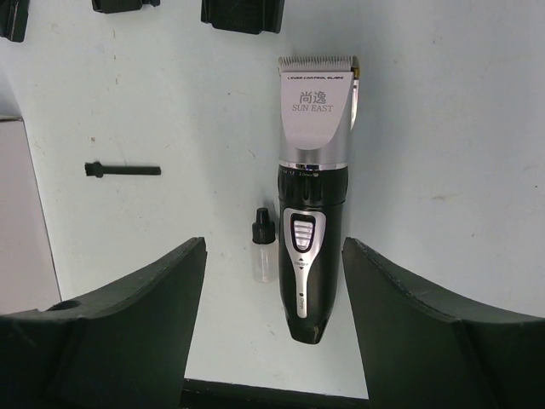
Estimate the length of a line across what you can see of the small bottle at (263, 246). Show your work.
Actual size ≈ 5.4 cm
Edge pixels: (261, 208), (266, 282)
Apparent size = √((266 − 261)² + (282 − 208)²) = 74 px
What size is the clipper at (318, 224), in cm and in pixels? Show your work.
Actual size ≈ 17.8 cm
Edge pixels: (318, 57), (318, 342)
Apparent size = 342 − 57 = 285 px
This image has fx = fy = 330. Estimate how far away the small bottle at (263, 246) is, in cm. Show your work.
Depth = focal length × actual size / apparent size = 330 × 5.4 / 74 = 24.1 cm
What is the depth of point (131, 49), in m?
0.23
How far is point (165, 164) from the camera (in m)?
0.26
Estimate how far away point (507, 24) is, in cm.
16.0
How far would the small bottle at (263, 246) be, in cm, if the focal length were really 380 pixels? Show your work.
Depth = focal length × actual size / apparent size = 380 × 5.4 / 74 = 27.7 cm
